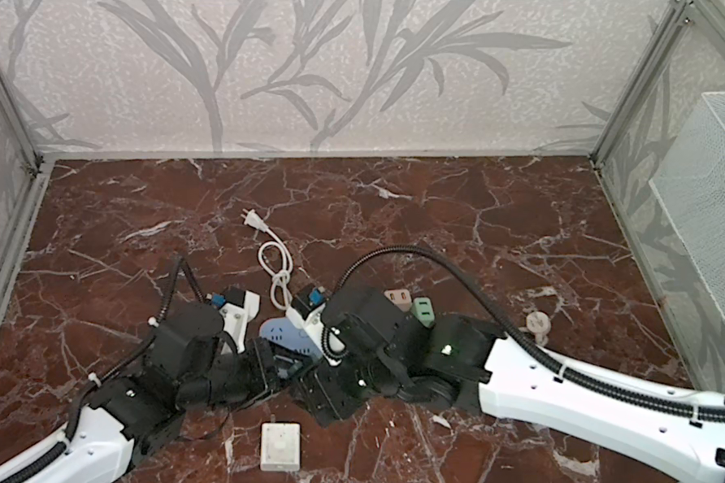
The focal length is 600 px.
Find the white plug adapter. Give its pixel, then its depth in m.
(281, 441), 0.839 m
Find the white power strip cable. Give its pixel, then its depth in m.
(275, 257), 1.078 m
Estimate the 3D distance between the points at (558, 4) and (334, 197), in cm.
52.0
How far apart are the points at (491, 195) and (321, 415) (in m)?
0.668
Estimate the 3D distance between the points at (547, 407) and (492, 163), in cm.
80.5
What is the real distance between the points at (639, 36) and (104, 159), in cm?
104.7
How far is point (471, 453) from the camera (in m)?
0.865
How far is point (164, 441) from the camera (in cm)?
62.1
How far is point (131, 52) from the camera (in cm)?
109.2
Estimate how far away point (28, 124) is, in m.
1.207
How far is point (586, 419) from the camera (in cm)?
48.2
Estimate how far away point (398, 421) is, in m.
0.892
